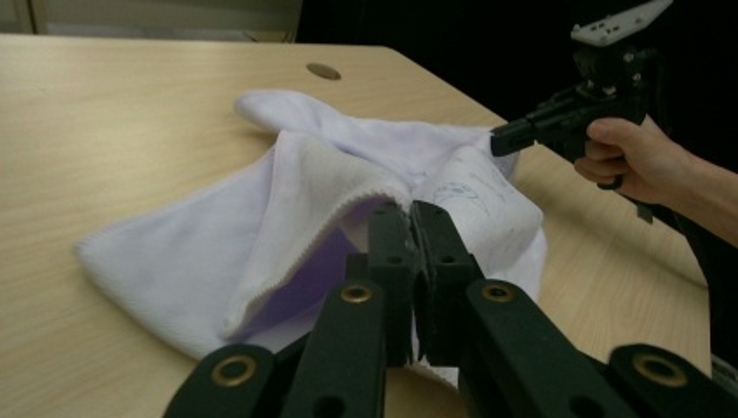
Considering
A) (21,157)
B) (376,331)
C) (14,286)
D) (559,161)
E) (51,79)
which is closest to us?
(376,331)

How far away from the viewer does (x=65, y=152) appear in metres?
0.241

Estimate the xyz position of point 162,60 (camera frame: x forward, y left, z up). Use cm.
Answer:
(36.2, 19.9, 14.4)

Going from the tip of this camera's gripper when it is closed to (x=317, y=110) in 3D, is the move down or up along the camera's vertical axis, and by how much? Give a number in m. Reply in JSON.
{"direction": "up", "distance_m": 0.097}

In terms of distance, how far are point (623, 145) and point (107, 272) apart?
1.326 ft

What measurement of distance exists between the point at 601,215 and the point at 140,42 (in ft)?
1.797

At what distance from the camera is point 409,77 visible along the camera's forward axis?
1.865ft

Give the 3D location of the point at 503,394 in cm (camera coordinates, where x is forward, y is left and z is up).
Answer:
(5.6, -2.0, -2.8)

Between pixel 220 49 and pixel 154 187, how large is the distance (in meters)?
0.240

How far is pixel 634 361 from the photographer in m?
0.057

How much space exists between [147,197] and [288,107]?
137mm

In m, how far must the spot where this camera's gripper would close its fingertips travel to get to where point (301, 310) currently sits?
0.101

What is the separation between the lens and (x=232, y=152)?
0.300 m

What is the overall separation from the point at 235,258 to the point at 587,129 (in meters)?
0.326

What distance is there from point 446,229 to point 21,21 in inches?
62.17

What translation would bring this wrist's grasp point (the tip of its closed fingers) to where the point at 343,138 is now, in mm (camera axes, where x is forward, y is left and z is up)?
(229, 33, 72)

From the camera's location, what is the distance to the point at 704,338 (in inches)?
13.67

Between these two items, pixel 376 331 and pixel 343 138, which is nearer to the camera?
pixel 376 331

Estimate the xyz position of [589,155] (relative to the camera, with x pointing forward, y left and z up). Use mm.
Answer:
(364, -213, 52)

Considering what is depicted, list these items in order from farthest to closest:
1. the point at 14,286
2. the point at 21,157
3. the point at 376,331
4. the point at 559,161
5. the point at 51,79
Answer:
1. the point at 559,161
2. the point at 51,79
3. the point at 21,157
4. the point at 14,286
5. the point at 376,331

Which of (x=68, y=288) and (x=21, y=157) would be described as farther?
(x=21, y=157)

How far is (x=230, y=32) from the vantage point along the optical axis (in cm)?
183.9

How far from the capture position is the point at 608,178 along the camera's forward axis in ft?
1.237

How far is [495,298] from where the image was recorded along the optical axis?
0.230 ft

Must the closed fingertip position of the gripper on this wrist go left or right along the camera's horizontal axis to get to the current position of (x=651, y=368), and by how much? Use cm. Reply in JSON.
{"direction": "right", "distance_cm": 3.3}

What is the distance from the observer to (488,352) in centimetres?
6.2

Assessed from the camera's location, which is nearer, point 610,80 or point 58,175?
point 58,175
